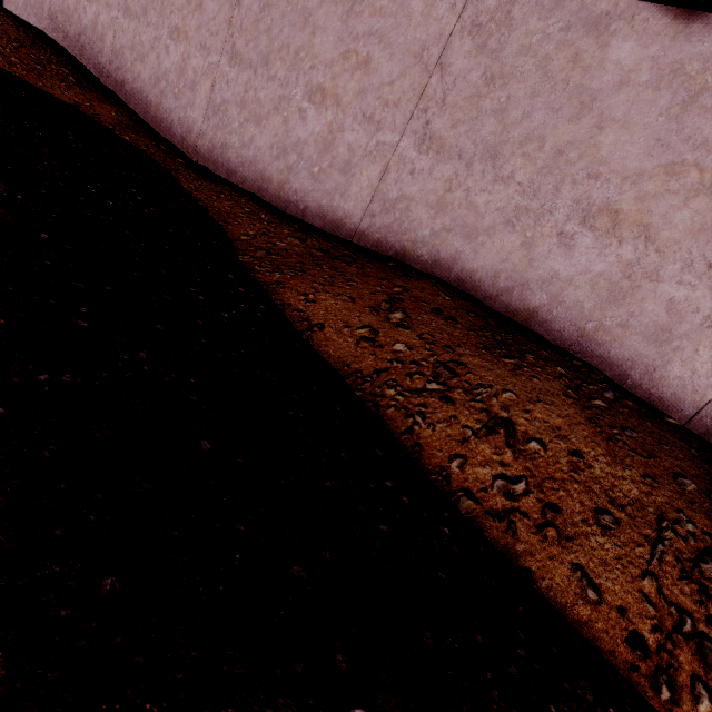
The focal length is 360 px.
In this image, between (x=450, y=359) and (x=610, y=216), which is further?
(x=610, y=216)

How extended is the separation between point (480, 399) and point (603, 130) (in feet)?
9.40

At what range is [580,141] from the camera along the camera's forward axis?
333cm

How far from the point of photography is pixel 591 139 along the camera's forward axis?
329cm

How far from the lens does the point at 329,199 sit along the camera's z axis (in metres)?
4.95

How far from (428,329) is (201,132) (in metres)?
6.08

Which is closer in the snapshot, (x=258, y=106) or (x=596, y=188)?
(x=596, y=188)

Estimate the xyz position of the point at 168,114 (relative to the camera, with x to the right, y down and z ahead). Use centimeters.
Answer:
(-362, -468, 688)

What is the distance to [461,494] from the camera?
1.94 m

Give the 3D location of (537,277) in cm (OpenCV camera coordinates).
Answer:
(185, -80, 362)

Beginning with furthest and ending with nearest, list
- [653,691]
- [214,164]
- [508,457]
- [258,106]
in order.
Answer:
[214,164]
[258,106]
[508,457]
[653,691]

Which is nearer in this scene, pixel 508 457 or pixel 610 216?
pixel 508 457

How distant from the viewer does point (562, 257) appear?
11.4ft

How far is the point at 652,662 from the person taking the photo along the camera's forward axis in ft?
4.96

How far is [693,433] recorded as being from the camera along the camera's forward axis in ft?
9.89

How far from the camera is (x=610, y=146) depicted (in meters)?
3.21

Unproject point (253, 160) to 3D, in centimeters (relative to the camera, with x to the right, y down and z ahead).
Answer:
(-165, -314, 572)

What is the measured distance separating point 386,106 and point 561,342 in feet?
11.4

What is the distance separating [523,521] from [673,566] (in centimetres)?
72

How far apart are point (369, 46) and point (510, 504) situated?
17.5 feet

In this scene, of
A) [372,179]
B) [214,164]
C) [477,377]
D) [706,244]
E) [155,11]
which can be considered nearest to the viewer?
[477,377]

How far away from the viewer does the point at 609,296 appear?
331cm

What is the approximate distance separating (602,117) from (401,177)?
202 cm
